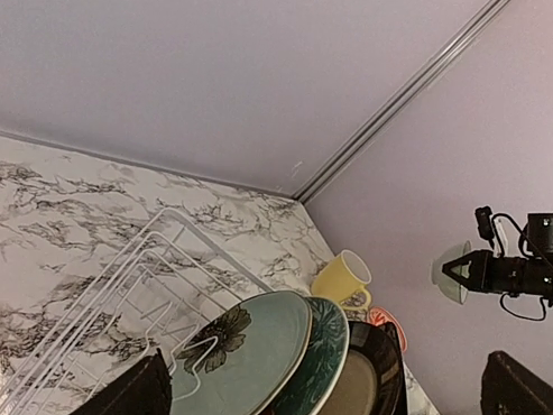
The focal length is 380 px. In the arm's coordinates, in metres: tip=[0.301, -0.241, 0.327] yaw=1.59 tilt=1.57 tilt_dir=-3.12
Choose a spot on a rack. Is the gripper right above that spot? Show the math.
Rack: pixel (150, 300)
Spot straight below the gripper: below the image
Offset right in the image ≈ -0.006 m
Offset up in the image ≈ 0.275 m
Image right, in the arm's axes = (cos(yaw), sin(yaw)) = (cos(1.59), sin(1.59)) = (-0.019, 1.000)
Image up, in the arm's axes = (-sin(yaw), cos(yaw)) = (-1.000, -0.019)
Move = offset right × image right + offset up × image up = -0.006 × (-0.019, 1.000) + 0.275 × (-1.000, -0.019) = (-0.275, -0.011) m
New position = tip + move = (0.301, -0.241) + (-0.275, -0.011) = (0.026, -0.252) m
Length of the move = √((-0.275)² + (-0.011)²) = 0.275 m
Lined up (within 0.02 m)? 0.275 ≥ 0.02, so no
